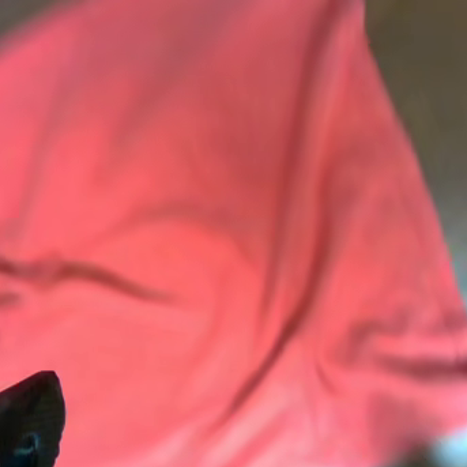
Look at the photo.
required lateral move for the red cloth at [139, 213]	Left
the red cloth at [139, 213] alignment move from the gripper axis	Left by 11.5 centimeters, down by 5.8 centimeters
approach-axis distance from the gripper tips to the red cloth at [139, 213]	27.0 centimeters
